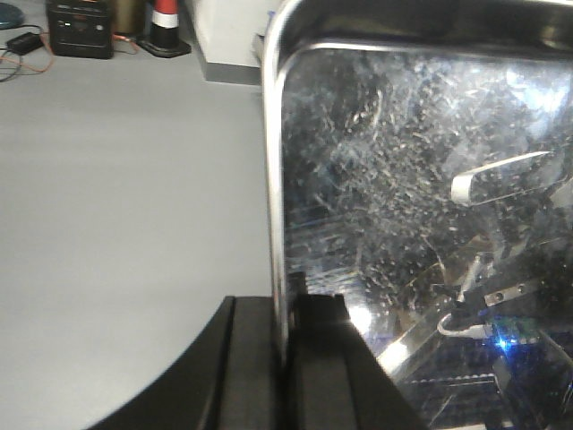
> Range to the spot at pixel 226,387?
Roughly 8.5 cm
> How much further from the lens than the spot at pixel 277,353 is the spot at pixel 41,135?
Roughly 172.4 cm
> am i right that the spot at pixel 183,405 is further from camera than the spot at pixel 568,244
No
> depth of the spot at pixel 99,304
Roughly 132.1 cm
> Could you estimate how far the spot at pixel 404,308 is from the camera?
Roughly 18.1 cm
